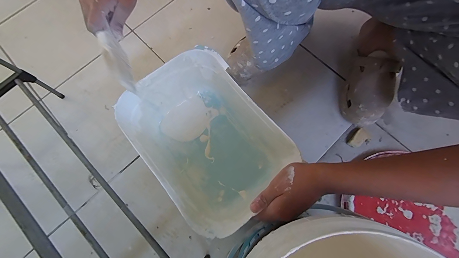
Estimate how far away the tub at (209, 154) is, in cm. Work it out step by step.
Edges: (147, 75), (253, 215)
Actual size ≈ 35.7 cm
Size in pixels = √((253 - 147)² + (215 - 75)²) = 176 px
Focal length ≈ 210 px
Depth = focal length · actual size / size in pixels = 210 · 35.7 / 176 = 42.6 cm
